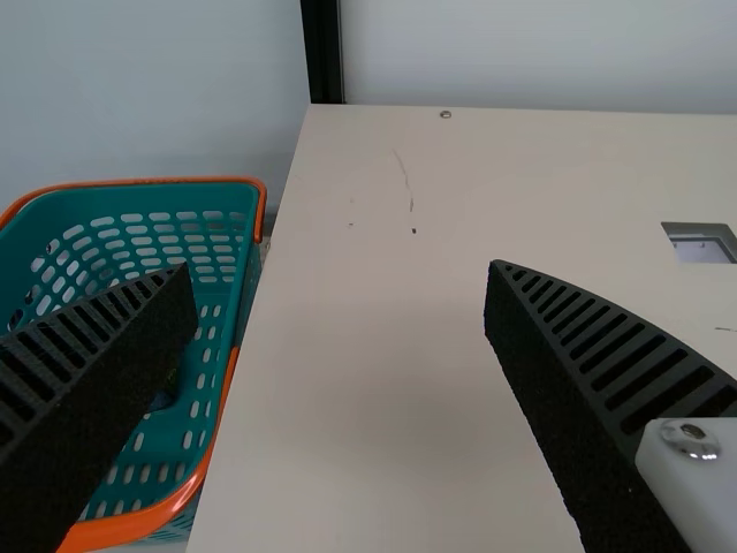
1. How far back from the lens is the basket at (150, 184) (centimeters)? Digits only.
53.3
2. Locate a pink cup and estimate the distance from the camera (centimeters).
Not in the image.
